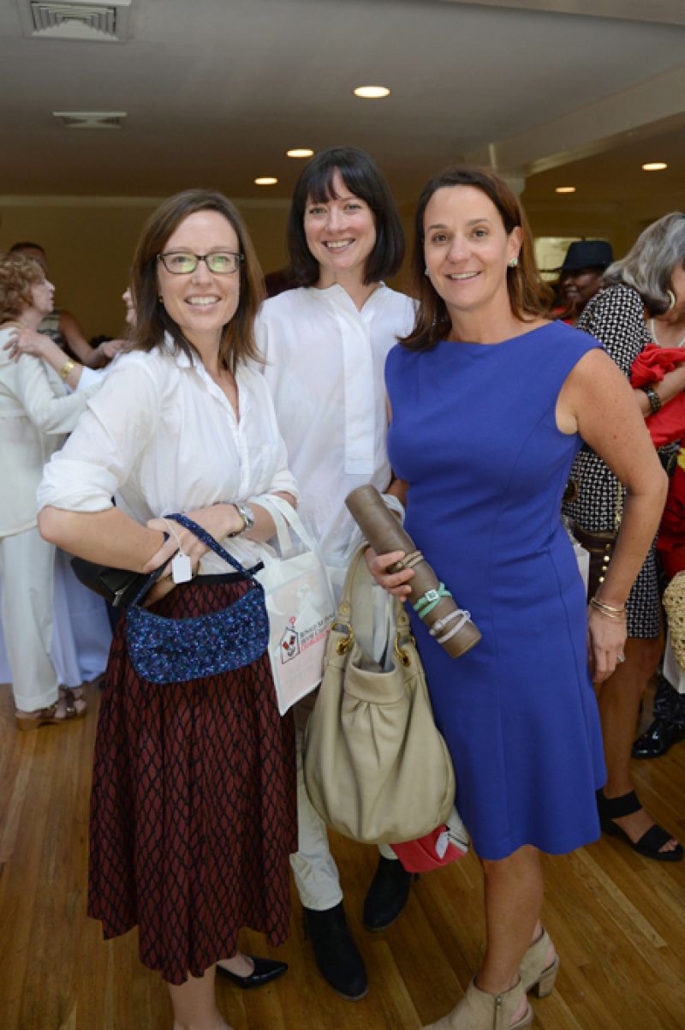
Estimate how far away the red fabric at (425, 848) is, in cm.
173.5
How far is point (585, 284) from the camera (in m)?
3.99
